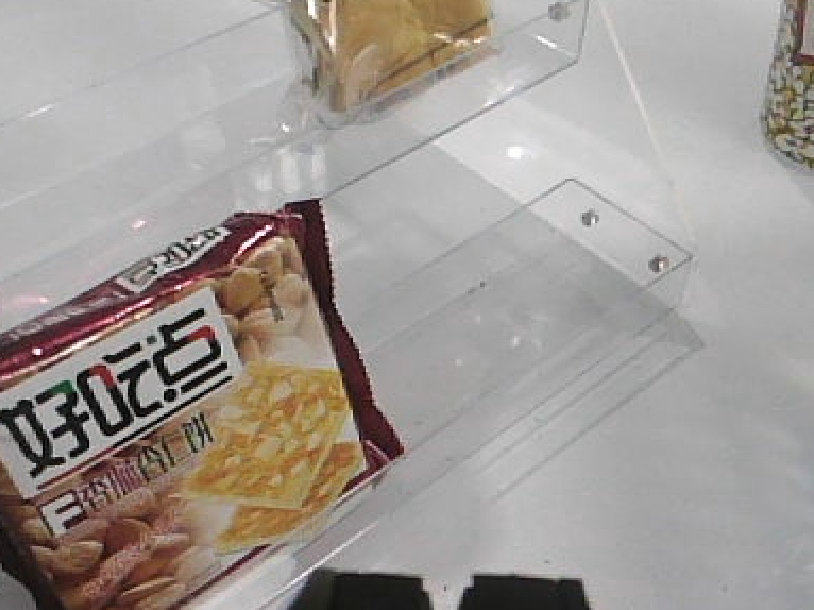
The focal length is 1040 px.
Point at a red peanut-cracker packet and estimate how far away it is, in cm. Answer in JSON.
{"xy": [175, 424], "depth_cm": 33.7}
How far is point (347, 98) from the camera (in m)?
0.395
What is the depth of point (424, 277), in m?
0.512
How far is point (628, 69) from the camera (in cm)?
63.0
